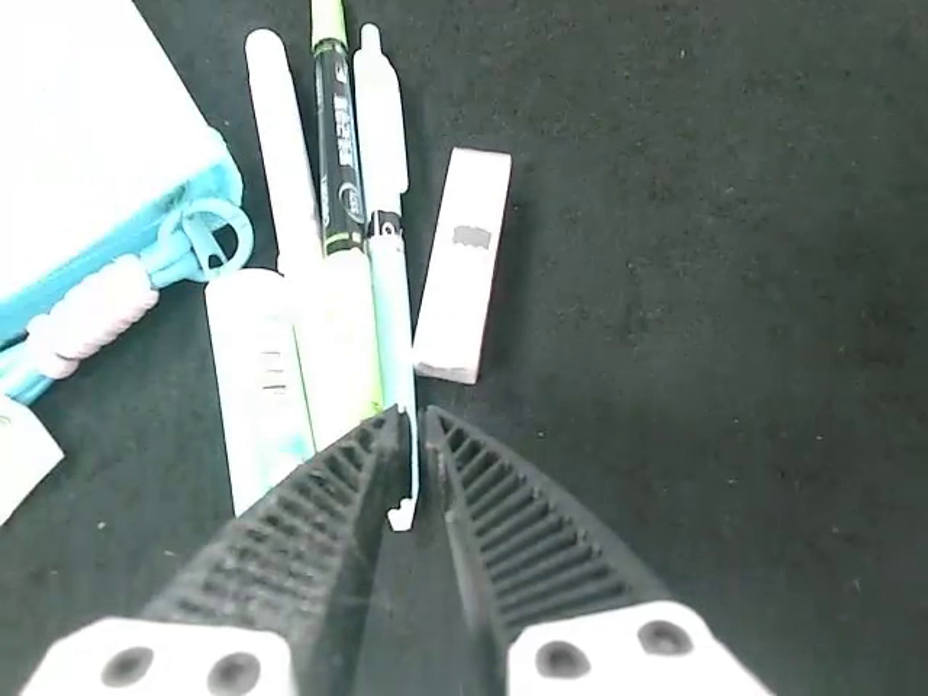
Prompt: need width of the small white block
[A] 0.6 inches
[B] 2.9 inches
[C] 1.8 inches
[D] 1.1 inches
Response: A

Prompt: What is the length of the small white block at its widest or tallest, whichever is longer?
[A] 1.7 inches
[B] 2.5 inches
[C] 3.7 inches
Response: B

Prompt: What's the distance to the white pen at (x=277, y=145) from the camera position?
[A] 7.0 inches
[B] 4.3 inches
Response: A

